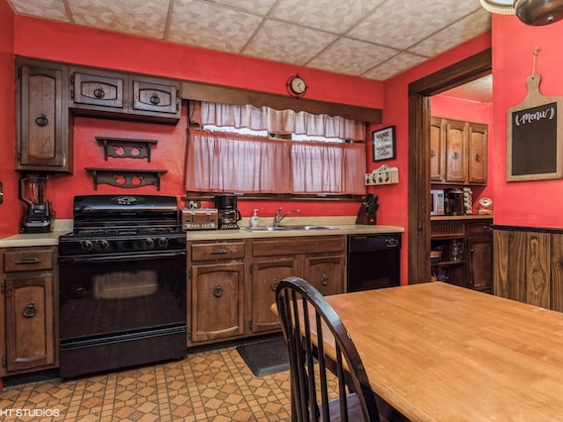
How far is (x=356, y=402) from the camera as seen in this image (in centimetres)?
115

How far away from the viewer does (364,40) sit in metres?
2.82

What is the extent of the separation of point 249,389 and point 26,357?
4.66 feet

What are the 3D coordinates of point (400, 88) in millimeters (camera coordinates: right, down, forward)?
(1220, -1247, 3491)

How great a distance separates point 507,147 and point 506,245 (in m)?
0.64

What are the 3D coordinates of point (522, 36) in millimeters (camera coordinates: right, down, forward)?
(1522, -1102, 2129)

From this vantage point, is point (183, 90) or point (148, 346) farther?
point (183, 90)

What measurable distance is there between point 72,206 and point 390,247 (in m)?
2.80

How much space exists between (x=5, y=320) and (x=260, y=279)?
1654 mm

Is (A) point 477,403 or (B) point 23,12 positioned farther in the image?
(B) point 23,12

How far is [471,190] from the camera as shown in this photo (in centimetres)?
464

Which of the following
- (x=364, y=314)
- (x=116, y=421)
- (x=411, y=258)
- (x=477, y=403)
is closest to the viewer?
(x=477, y=403)

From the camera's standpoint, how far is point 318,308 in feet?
2.48

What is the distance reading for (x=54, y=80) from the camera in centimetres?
257

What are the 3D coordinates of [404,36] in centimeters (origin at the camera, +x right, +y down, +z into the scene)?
(98, -139, 272)

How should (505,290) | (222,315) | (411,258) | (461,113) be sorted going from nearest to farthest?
1. (505,290)
2. (222,315)
3. (411,258)
4. (461,113)

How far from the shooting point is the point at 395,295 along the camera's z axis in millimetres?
1430

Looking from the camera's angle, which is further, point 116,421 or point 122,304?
point 122,304

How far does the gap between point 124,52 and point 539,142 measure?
3038 millimetres

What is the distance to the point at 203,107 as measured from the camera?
10.4 ft

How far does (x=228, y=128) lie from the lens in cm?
332

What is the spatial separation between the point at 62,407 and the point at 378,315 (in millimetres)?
1942

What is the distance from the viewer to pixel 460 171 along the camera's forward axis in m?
4.38
